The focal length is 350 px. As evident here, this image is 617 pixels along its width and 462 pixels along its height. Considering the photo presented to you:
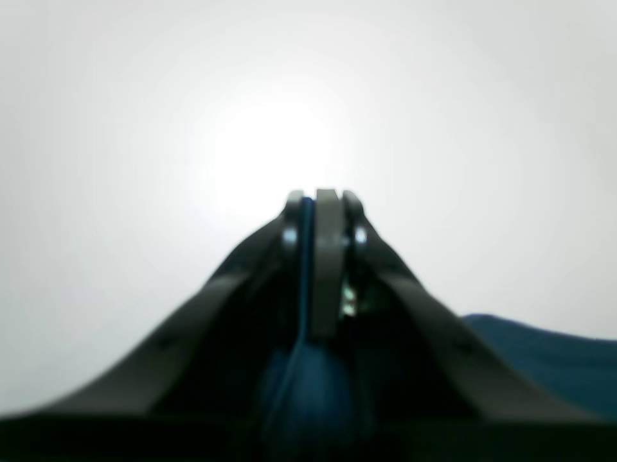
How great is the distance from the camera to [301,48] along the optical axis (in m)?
0.15

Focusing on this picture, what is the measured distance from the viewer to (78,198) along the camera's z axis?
133 mm

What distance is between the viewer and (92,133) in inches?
5.41

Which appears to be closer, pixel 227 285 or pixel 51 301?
pixel 227 285

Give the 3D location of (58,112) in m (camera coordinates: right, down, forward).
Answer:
(-0.098, -0.046, 0.137)

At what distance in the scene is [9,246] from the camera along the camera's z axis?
128 mm

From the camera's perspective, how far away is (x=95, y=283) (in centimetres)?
12.9

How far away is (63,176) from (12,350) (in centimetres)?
6.5

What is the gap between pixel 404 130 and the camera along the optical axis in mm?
151

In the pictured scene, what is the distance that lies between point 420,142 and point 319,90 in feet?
0.16

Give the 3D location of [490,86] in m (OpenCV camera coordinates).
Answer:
(0.084, -0.067, 0.159)

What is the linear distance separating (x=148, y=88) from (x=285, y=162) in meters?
0.06

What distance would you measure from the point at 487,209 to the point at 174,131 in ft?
0.44

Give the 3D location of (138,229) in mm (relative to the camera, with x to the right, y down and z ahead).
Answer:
(-64, -1, 133)

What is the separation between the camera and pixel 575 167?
15.7 centimetres

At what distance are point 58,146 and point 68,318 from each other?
2.57 inches

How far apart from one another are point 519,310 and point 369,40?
135 mm

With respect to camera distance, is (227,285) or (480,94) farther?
(480,94)

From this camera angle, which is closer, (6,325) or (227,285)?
(227,285)

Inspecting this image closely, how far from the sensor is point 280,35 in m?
0.15

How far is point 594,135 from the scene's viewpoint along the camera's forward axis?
0.16 meters
